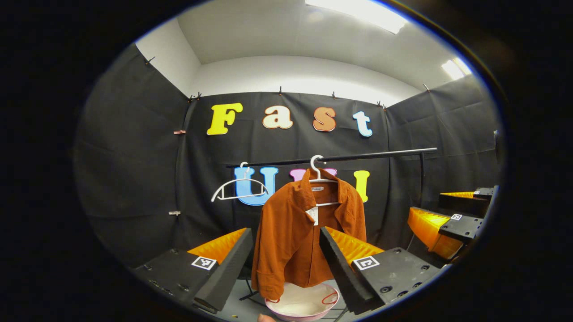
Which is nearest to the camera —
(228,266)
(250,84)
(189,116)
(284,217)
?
(228,266)

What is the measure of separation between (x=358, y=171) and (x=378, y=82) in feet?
5.13

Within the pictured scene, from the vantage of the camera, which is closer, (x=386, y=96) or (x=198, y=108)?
(x=198, y=108)

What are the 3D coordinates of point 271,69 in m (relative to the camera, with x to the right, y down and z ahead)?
(-0.177, -1.288, 1.343)

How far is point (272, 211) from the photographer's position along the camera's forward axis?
0.45 m

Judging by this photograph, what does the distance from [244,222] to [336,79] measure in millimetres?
1860

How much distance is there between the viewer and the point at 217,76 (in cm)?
130.3

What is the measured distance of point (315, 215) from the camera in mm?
477

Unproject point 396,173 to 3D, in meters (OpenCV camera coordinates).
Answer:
(0.993, 0.098, 1.009)

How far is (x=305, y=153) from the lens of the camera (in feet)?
3.46

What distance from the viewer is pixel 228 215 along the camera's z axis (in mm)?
934

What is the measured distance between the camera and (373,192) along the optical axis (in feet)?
3.39

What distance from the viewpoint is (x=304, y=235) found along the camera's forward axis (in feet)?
1.43

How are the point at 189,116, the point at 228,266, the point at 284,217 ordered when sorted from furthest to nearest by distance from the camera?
the point at 189,116
the point at 284,217
the point at 228,266

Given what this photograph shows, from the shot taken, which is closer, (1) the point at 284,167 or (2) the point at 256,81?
(1) the point at 284,167

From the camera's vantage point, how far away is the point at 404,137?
0.92 meters

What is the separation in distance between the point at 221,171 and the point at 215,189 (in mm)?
165

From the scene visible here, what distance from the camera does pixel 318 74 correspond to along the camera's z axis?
1.31 metres

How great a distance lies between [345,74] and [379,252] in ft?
6.49

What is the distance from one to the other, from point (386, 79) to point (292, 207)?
2408 mm

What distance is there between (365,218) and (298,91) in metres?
1.45

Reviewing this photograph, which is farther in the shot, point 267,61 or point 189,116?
point 267,61

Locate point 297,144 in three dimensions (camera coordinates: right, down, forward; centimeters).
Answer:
(7.7, -16.8, 107.1)
